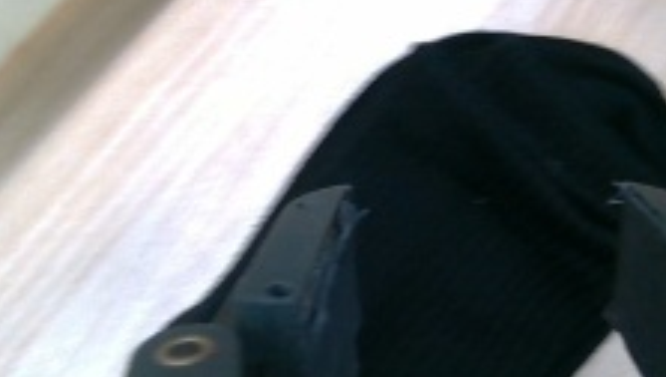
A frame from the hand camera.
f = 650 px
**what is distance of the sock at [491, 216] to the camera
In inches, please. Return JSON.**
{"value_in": 6.7}

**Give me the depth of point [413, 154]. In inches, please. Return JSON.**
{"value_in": 6.8}

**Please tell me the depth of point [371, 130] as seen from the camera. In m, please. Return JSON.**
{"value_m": 0.176}

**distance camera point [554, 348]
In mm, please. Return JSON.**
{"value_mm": 162}

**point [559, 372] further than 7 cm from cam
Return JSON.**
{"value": true}

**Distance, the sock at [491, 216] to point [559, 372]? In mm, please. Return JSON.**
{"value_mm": 44}

